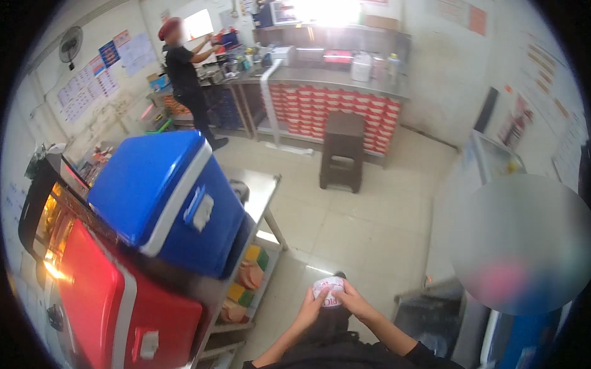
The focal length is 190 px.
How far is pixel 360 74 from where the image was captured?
119.6cm

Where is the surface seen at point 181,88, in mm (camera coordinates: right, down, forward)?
(-1141, -969, 1530)

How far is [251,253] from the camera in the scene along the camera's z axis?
3.355 feet

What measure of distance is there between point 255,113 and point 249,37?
3.043 ft

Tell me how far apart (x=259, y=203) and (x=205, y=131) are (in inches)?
70.03

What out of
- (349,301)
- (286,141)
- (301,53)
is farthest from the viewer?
(286,141)

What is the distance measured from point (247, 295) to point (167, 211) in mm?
876

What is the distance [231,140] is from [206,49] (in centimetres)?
116.9

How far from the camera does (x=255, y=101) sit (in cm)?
183.6

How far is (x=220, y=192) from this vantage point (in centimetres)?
51.0

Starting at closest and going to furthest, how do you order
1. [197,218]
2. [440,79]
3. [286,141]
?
[197,218] → [440,79] → [286,141]

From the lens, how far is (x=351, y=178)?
151.4 cm

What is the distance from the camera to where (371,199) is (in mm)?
1542

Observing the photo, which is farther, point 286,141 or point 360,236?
point 286,141

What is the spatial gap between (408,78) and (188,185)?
1.729m

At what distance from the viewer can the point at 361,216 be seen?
1.500 m

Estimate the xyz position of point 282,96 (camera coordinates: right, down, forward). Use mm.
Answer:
(-125, -840, 1704)

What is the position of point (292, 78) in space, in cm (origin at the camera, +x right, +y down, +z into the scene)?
(-2.7, -90.1, 147.2)

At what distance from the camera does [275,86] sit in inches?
66.29

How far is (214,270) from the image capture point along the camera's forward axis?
53.9 centimetres

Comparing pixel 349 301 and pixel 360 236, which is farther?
pixel 360 236

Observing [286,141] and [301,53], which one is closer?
[301,53]

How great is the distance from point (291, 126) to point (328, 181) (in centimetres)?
68.9
